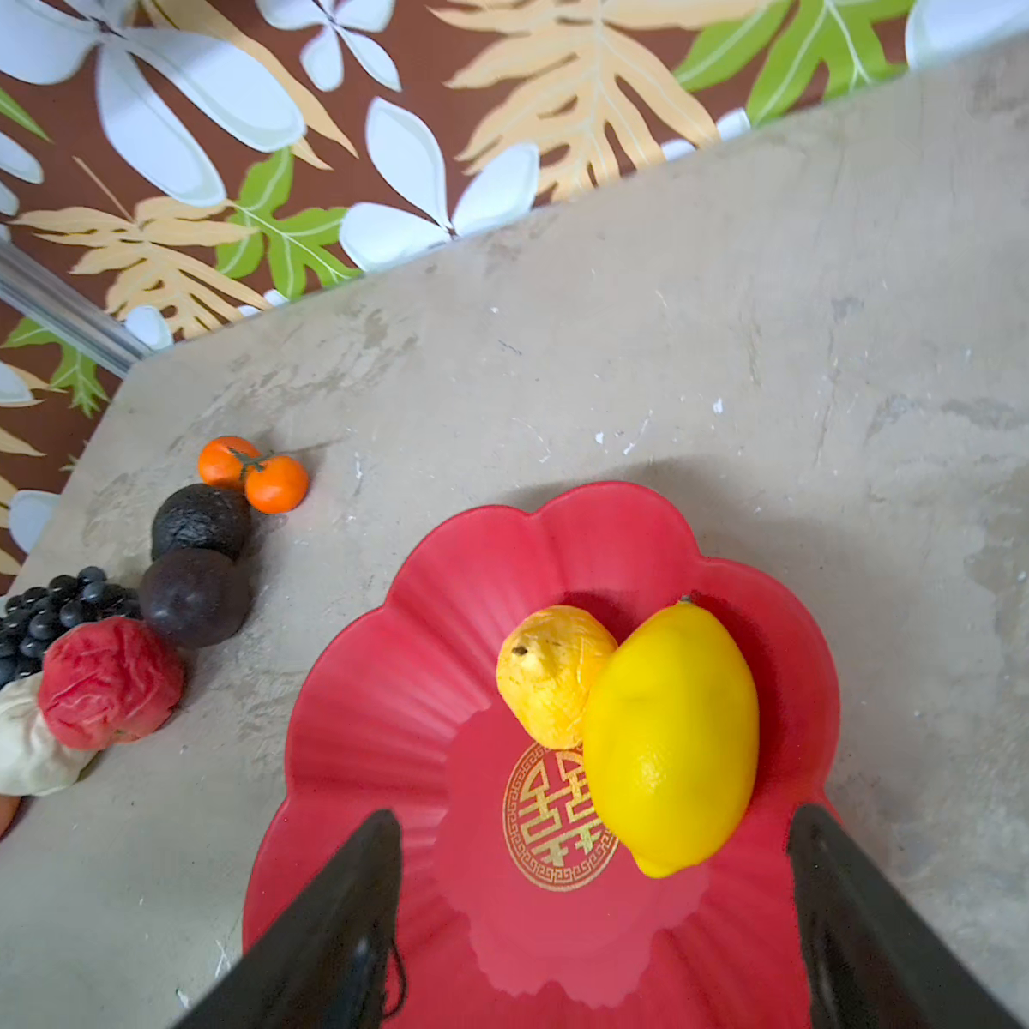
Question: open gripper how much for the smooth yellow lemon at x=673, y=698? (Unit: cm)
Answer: about 7.0 centimetres

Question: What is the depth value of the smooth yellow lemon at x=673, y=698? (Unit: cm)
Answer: about 19.4 centimetres

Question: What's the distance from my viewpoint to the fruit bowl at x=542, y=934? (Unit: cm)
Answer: about 23.9 centimetres

